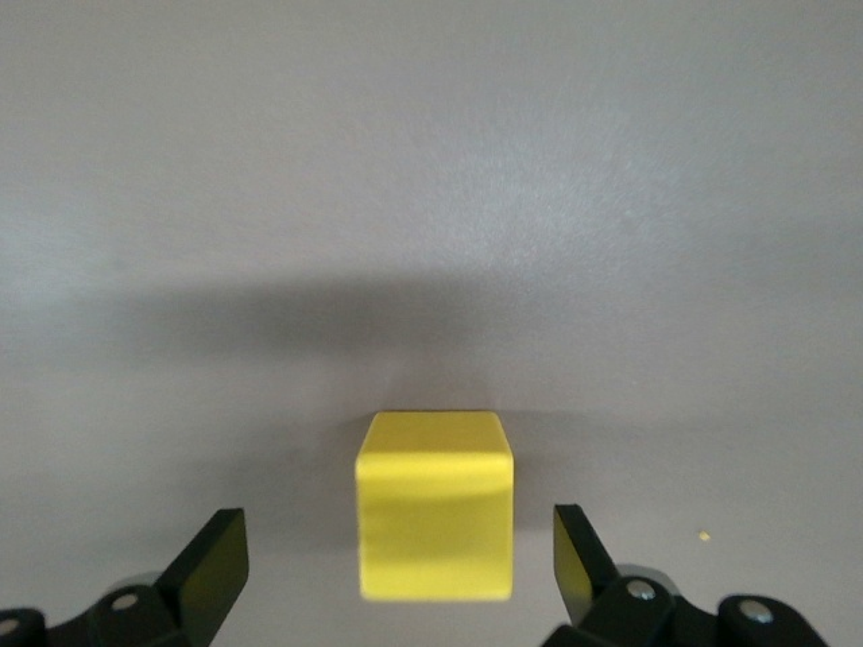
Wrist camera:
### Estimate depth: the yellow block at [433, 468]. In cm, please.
It's roughly 15.8 cm from the lens.

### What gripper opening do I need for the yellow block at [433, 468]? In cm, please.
Looks like 4.7 cm.

